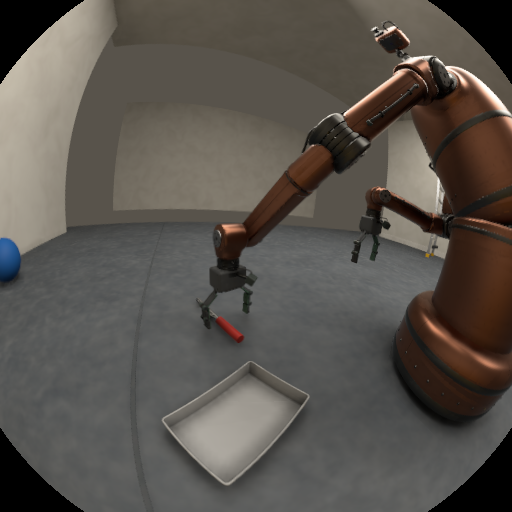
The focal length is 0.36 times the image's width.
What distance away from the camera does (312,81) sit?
8.620 ft

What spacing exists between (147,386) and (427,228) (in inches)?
38.91

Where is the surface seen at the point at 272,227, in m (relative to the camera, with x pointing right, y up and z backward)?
(0.042, 0.072, -0.466)

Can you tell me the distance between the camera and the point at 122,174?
3998 mm

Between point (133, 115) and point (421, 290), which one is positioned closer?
point (421, 290)

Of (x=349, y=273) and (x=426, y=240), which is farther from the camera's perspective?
(x=426, y=240)

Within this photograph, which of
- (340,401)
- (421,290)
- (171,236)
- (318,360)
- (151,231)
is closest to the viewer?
(340,401)

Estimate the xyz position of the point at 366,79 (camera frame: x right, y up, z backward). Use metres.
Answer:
(2.184, 3.489, -1.987)

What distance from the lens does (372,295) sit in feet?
2.80

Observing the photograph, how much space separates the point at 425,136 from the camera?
0.30 metres

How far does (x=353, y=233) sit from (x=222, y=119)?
16.525 feet

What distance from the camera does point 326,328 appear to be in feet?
1.93

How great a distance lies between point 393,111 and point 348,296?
2.671 ft

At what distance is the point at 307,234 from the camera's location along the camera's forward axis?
2611 millimetres

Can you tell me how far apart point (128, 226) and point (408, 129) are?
6.32 m

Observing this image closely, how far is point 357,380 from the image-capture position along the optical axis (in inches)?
14.15

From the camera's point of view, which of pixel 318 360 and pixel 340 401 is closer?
pixel 340 401

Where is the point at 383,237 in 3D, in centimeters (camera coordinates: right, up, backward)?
(337.8, 49.0, -410.6)

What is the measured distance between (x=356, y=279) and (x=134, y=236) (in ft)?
6.30

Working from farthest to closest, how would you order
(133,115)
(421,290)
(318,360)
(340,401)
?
(133,115)
(421,290)
(318,360)
(340,401)

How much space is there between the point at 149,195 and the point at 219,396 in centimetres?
559.6

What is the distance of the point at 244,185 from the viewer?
5.69m

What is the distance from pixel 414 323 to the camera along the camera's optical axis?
0.35 m
